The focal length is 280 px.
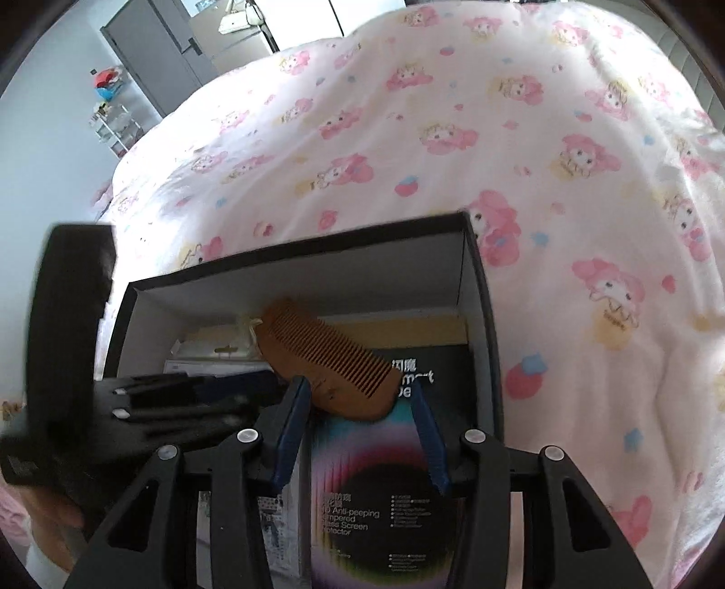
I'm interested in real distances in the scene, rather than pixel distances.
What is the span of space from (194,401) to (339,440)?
9.4 cm

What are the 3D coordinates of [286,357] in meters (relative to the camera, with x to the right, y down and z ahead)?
(-0.051, 0.033, 0.188)

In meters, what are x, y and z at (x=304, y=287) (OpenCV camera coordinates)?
(-0.039, -0.016, 0.196)

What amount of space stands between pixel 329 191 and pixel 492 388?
0.286m

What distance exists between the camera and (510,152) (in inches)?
10.49

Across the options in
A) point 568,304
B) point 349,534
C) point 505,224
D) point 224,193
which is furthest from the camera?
point 224,193

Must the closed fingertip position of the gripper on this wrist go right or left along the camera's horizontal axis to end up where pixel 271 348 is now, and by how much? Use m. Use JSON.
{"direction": "left", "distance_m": 0.065}

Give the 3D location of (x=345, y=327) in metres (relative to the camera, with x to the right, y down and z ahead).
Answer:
(-0.011, 0.014, 0.215)

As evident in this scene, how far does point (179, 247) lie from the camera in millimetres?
340

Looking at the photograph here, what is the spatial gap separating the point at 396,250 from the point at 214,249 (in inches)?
10.40

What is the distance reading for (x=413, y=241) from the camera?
0.150m

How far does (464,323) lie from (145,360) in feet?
0.964

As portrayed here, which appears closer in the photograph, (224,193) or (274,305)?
(274,305)

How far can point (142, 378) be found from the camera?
126mm

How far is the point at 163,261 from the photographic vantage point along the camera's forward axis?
34.5 centimetres

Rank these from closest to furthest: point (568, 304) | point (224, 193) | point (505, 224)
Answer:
point (568, 304)
point (505, 224)
point (224, 193)

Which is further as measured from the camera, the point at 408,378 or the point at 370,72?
the point at 370,72

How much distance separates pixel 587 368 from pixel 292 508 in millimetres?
231

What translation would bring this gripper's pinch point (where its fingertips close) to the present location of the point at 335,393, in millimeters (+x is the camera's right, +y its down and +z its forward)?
(-16, 16, 38)

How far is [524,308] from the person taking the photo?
0.188m

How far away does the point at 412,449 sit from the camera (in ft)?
0.492

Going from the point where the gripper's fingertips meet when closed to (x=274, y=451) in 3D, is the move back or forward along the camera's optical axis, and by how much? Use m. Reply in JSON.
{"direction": "back", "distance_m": 0.056}

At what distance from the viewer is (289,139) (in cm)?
41.3

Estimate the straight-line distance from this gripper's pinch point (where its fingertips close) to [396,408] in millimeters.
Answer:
46

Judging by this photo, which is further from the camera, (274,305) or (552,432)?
(274,305)

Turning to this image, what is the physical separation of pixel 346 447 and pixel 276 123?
1.941 ft

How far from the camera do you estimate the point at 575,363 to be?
155 millimetres
